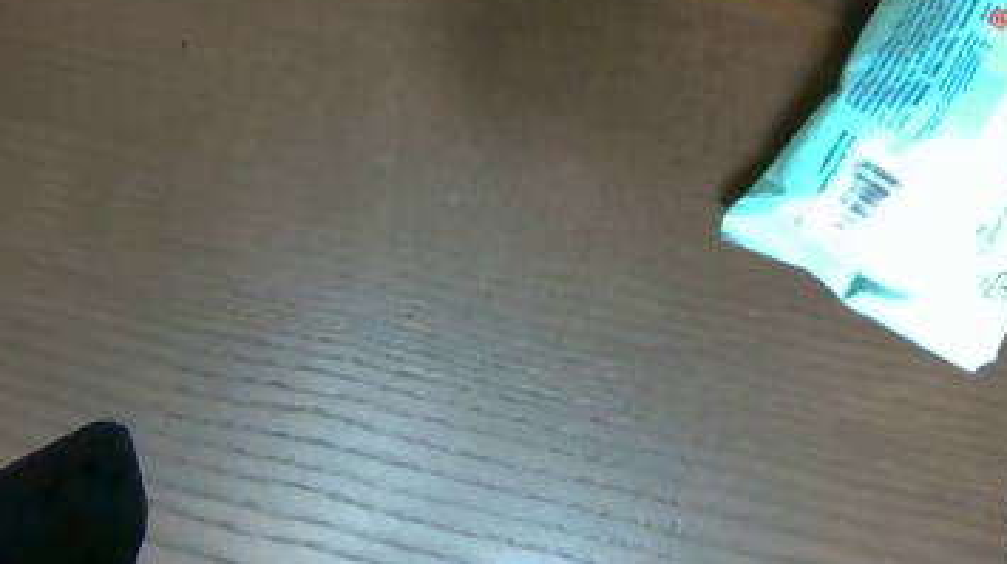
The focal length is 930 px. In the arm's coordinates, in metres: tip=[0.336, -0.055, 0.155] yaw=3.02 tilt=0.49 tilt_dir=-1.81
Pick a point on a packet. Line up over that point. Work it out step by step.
Packet: pixel (911, 202)
Going straight down, the gripper lands at: (534, 290)
Offset right in the image ≈ 0.098 m
Offset up in the image ≈ 0.026 m
Image right, in the arm's axes = (cos(yaw), sin(yaw)) = (cos(3.02), sin(3.02)) = (-0.993, 0.121)
Image up, in the arm's axes = (-sin(yaw), cos(yaw)) = (-0.121, -0.993)
Move = offset right × image right + offset up × image up = 0.098 × (-0.993, 0.121) + 0.026 × (-0.121, -0.993) = (-0.100, -0.014) m
Target = tip + move = (0.336, -0.055) + (-0.100, -0.014) = (0.236, -0.069) m
Distance to move = √((-0.100)² + (-0.014)²) = 0.101 m
Lined up before the move (within 0.02 m)? 0.101 ≥ 0.02, so no
